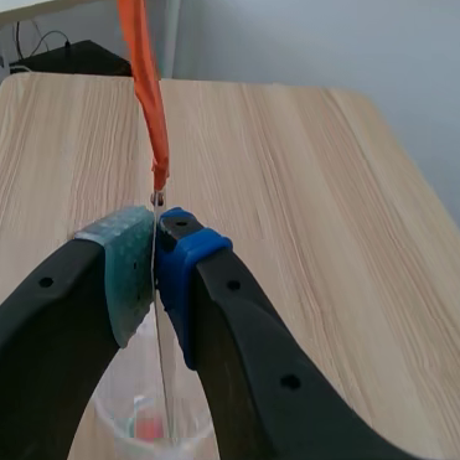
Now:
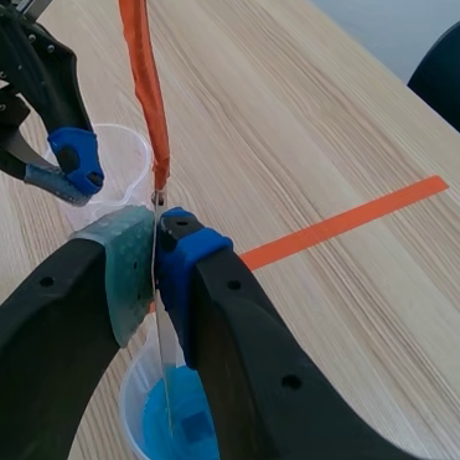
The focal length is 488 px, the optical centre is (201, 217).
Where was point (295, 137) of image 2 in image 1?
[403, 390]
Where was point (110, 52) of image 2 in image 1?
[217, 203]
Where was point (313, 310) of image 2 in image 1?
out of view
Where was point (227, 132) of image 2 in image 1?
[322, 353]
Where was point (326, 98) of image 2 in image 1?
[450, 348]
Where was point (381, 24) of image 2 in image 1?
out of view
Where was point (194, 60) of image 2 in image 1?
[305, 243]
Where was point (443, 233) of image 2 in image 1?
out of view
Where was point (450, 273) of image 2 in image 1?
out of view
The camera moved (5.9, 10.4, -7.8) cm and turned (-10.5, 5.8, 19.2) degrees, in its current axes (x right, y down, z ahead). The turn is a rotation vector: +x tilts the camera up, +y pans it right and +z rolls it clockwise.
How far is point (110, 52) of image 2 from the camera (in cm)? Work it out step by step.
Match in image 1: (217, 203)
Lens distortion: small
Corrected for the turn = (217, 203) rotated by (10.5, -5.8, -19.2) degrees = (147, 117)
Shift in y = 117 − 52 = 65 px
Pixels from centre = 117 − 217 = -100 px
Depth = (focal length × move down − pixels from centre × move ahead) / shift = (488 × 10.4 − (-100) × (-7.8)) / 65 = (5075.2 − 780) / 65 = 4295.2 / 65 = 66.1 cm
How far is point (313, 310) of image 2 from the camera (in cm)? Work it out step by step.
Match in image 1: out of view, so can't triangulate
Depth by eye ≈ 42.3 cm
